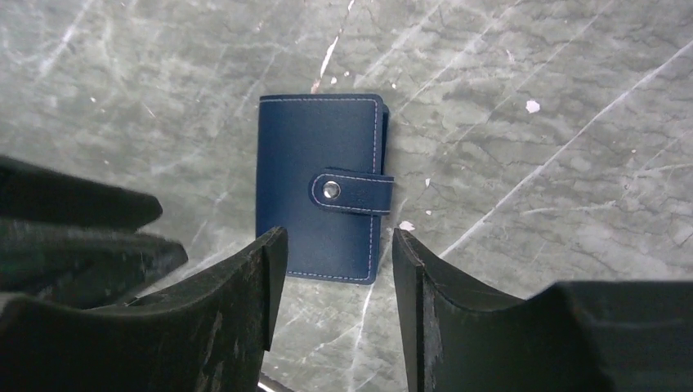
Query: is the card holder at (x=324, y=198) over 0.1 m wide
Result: no
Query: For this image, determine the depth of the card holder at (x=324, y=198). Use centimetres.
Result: approximately 19.1 cm
